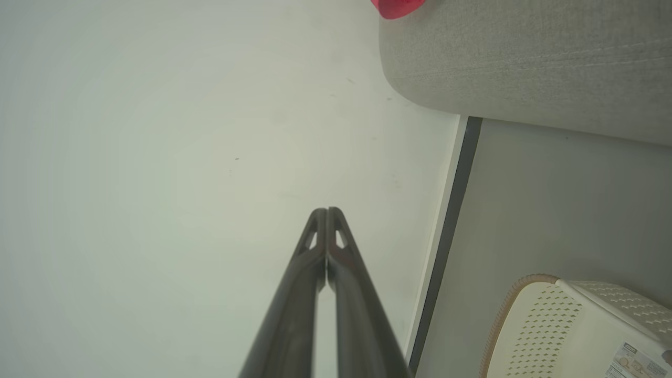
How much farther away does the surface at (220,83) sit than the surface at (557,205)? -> 6.7 centimeters.
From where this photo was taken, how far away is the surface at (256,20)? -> 47.6 centimeters.
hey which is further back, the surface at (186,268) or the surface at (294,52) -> The surface at (186,268).
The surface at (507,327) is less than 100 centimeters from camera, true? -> Yes.
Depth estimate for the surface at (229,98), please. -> 51.8 centimeters.
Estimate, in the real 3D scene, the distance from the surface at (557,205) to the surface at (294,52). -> 55.9 centimeters.
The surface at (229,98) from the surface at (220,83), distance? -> 3.1 centimeters.
